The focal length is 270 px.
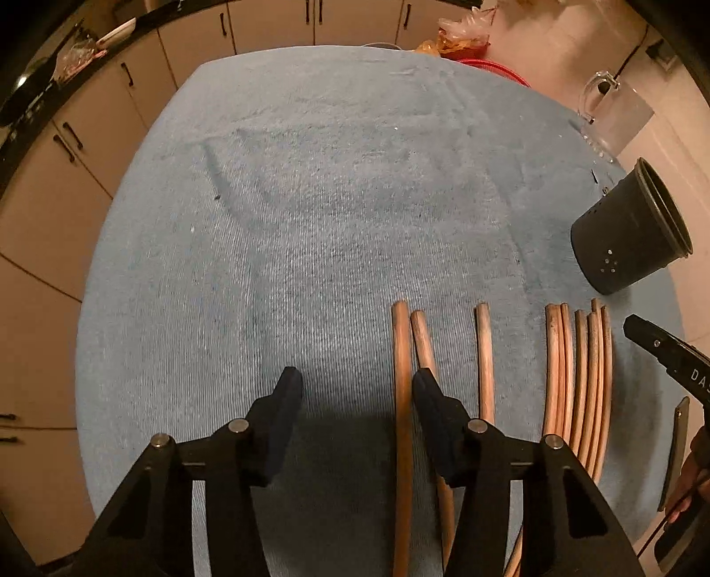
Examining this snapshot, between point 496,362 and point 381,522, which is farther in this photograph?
point 496,362

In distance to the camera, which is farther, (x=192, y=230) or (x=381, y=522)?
(x=192, y=230)

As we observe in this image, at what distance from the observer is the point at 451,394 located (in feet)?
0.42

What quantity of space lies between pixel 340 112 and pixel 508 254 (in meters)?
0.17

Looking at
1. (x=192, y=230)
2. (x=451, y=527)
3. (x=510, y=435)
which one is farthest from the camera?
(x=192, y=230)

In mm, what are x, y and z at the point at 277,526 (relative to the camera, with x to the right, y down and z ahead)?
(-39, 112, 100)

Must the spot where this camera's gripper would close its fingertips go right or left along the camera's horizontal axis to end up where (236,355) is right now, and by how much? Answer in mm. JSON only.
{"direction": "left", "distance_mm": 59}

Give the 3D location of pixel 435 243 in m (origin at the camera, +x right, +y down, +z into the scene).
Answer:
(0.048, -0.036, 0.154)

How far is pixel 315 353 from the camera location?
0.13 m

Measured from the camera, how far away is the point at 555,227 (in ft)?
0.57

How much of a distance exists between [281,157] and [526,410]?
228 millimetres

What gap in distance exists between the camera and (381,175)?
0.17 m

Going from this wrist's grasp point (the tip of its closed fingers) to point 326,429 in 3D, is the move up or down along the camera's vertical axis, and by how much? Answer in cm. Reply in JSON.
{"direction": "down", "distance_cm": 2.4}

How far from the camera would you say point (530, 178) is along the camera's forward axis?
0.19 m

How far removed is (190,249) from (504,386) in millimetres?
199

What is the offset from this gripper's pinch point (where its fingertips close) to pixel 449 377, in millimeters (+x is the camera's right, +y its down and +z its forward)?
(49, 3, 0)

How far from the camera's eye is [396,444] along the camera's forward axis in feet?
0.39

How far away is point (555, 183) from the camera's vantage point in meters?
0.19

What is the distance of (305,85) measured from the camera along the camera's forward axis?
0.20 meters

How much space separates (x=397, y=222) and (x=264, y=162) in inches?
4.01

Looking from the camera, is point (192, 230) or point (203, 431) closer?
point (203, 431)

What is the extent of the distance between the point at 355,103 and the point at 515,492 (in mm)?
316

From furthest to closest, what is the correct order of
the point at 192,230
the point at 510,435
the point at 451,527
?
the point at 192,230 > the point at 510,435 > the point at 451,527

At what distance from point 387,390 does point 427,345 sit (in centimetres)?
2.9

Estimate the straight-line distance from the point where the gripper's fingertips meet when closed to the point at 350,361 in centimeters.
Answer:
0.8

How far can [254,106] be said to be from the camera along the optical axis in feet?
0.61

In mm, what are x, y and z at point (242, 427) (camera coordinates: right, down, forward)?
(-36, 39, 75)
